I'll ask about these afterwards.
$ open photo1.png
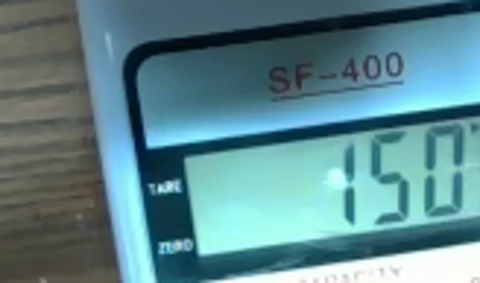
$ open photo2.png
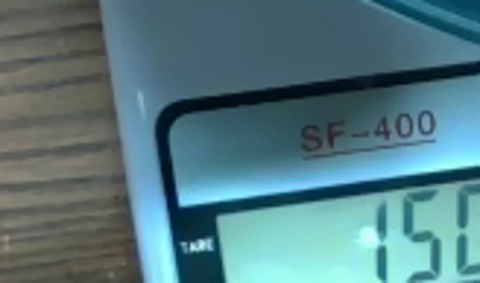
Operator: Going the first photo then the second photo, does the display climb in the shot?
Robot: no
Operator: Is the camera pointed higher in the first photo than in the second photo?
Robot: no
